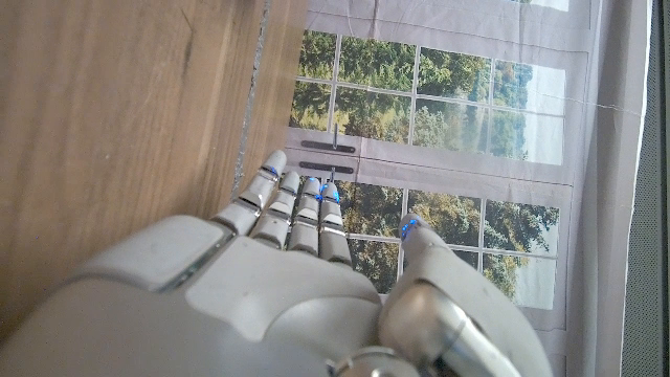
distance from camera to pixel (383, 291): 55.2 cm
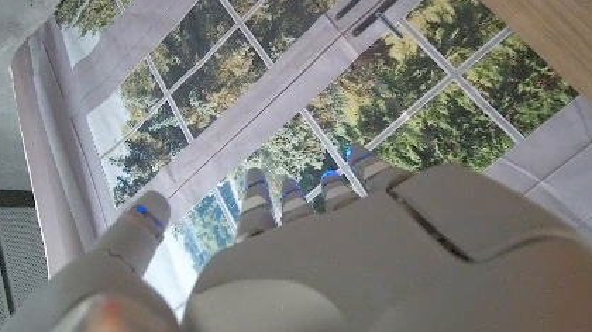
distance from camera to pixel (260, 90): 54.6 cm
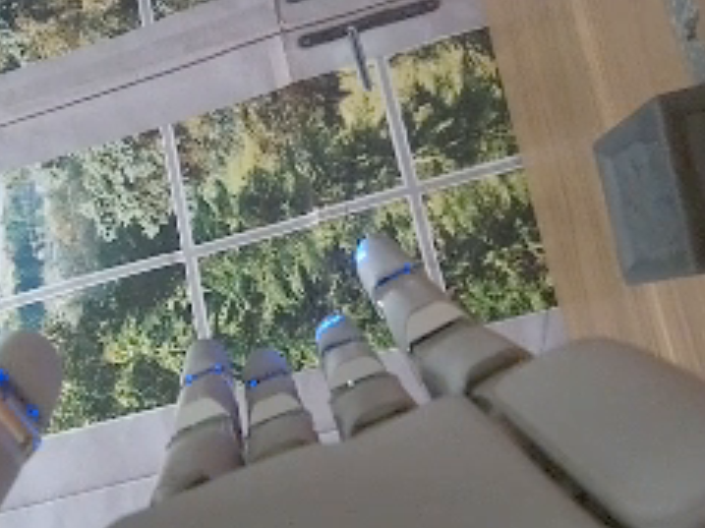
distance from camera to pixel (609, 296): 44.7 cm
